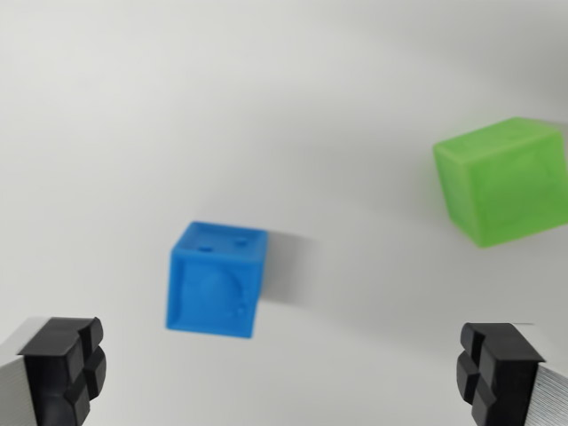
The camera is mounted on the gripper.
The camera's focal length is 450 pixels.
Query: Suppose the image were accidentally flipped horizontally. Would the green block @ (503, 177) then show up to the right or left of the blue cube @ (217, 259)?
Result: Left.
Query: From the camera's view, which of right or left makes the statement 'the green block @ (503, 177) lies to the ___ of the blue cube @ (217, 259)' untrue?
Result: Left.
